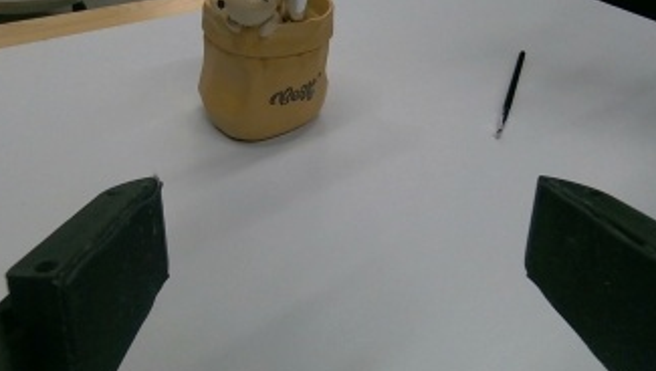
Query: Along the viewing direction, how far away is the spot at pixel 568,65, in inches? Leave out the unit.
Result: 16.2
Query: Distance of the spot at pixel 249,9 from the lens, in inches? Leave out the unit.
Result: 8.4
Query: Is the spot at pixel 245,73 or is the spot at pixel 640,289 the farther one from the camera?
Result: spot at pixel 245,73
